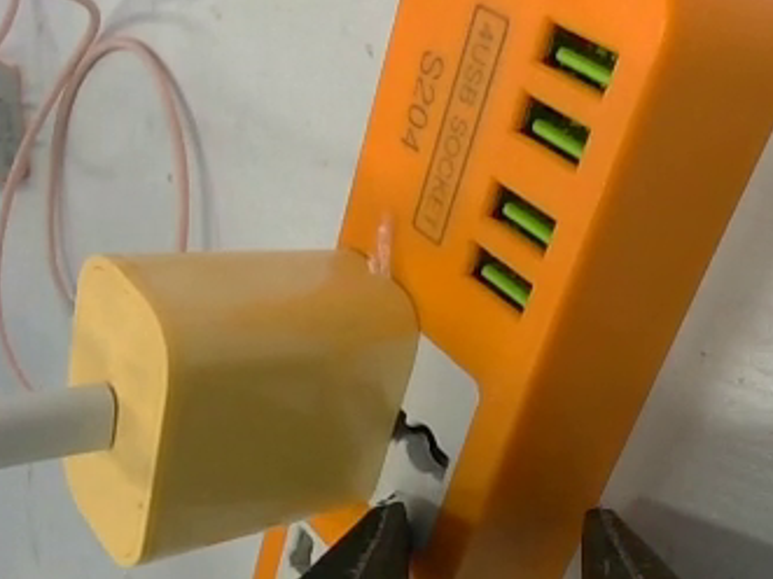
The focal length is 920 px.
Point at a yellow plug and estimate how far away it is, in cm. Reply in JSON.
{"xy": [258, 370], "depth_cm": 12.3}
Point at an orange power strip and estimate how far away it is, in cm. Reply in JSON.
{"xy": [585, 85], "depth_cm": 11.4}
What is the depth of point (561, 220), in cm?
11.8
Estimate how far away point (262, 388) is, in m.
0.125
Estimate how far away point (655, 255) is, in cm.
12.7
